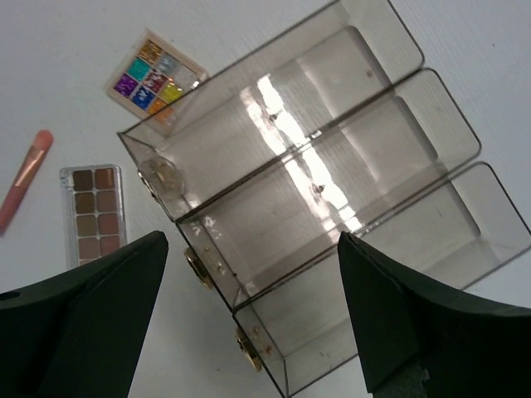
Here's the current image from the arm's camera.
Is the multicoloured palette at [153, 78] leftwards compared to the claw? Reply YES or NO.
YES
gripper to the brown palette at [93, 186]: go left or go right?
left
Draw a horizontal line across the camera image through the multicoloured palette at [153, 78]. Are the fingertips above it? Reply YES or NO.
NO
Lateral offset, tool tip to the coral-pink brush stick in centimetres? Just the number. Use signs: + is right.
-20.3
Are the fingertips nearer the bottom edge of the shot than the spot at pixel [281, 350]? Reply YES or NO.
NO
